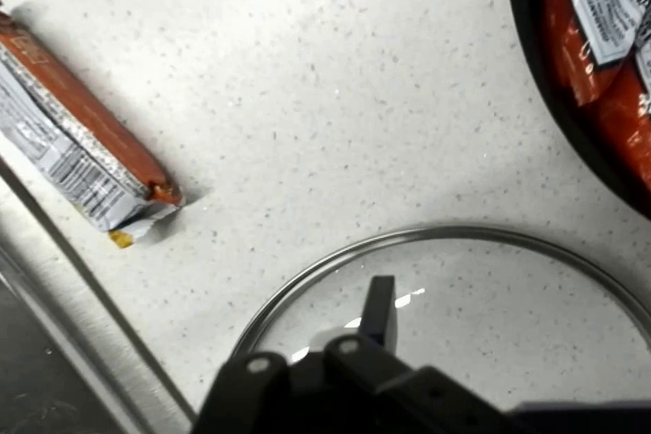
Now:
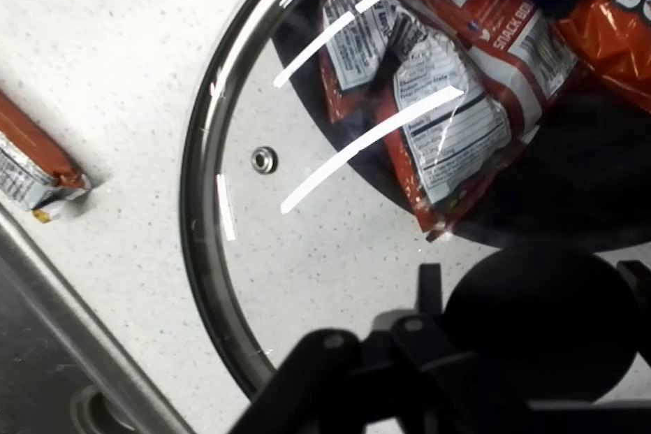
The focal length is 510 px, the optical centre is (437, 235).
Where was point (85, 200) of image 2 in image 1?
[172, 220]
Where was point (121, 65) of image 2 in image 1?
[246, 52]
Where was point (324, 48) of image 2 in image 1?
[572, 15]
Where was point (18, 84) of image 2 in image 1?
[106, 74]
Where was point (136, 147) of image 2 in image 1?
[250, 154]
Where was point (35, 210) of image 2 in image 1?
[113, 231]
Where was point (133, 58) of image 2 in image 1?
[262, 43]
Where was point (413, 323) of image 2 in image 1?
on the gripper
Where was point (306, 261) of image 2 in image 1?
[446, 295]
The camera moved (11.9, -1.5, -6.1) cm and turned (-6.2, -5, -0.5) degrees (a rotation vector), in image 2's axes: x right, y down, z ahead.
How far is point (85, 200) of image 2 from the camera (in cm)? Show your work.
Match in image 1: (172, 220)
Lens distortion: small
Without the rotation = (172, 220) rotated by (6.2, 5, 0.5) degrees = (225, 164)
Disparity in x = 225 − 85 = 140 px
Pixels from centre = 225 − 437 = -212 px
Depth = (focal length × move right − pixels from centre × move ahead) ÷ disparity = (510 × 11.9 − (-212) × (-6.1)) ÷ 140 = (6069 − 1293.2) ÷ 140 = 4775.8 ÷ 140 = 34.1 cm
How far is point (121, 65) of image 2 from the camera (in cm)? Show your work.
Match in image 1: (246, 52)
Lens distortion: small
Without the rotation = (246, 52) rotated by (6.2, 5, 0.5) degrees = (290, -8)
Disparity in x = 290 − 121 = 169 px
Pixels from centre = 290 − 437 = -147 px
Depth = (focal length × move right − pixels from centre × move ahead) ÷ disparity = (510 × 11.9 − (-147) × (-6.1)) ÷ 169 = (6069 − 896.7) ÷ 169 = 5172.3 ÷ 169 = 30.6 cm
